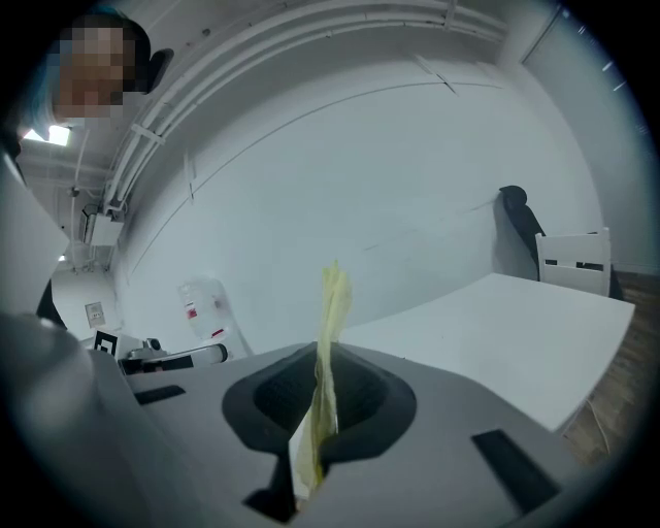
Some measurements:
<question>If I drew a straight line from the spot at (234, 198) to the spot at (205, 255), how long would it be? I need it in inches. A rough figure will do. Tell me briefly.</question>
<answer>21 inches</answer>
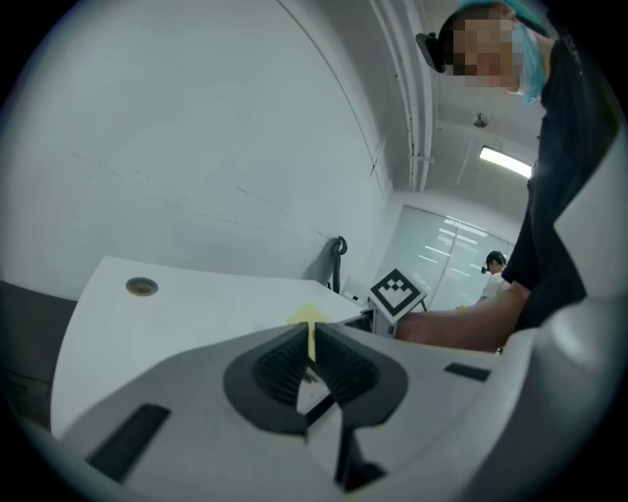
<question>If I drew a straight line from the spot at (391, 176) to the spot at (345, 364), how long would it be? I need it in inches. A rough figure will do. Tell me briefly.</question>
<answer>117 inches</answer>
